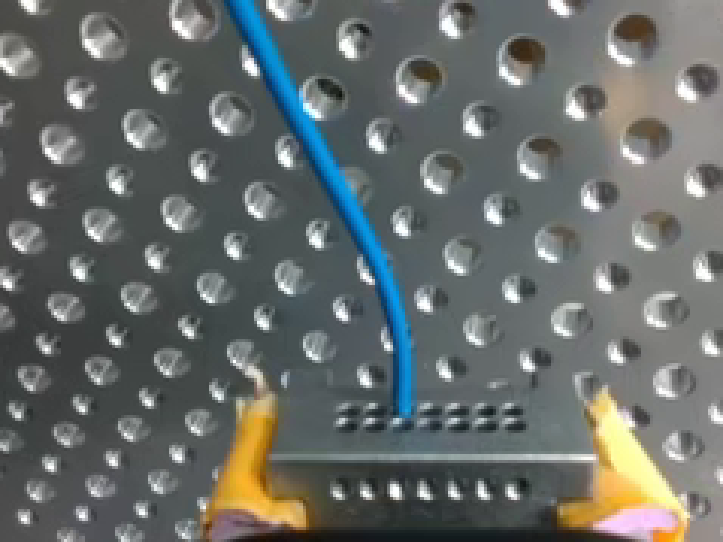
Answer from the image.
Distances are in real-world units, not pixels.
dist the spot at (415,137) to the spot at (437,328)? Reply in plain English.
It's about 48 millimetres.
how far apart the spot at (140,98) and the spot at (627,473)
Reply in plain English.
roughly 126 millimetres
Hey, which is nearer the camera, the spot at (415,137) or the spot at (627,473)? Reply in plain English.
The spot at (627,473) is in front.
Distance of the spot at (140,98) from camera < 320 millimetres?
Yes.
